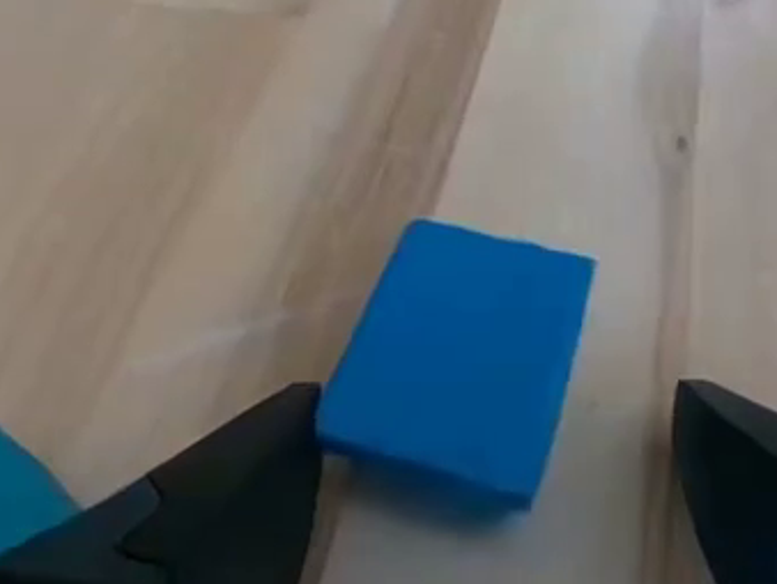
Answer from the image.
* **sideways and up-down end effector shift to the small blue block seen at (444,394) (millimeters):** 8 to the left and 8 up
